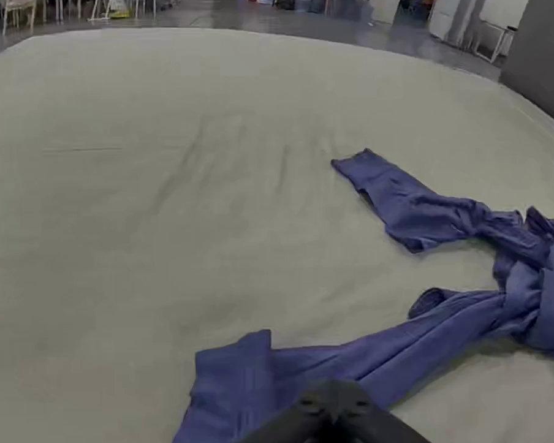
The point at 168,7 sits 462.7 cm from the camera.
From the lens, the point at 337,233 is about 36.6 cm away.
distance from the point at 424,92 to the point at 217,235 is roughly 74.2 cm
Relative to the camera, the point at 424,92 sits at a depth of 82.3 cm.
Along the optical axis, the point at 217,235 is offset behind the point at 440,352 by 11.1 cm.
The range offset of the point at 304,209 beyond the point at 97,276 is 9.9 cm.
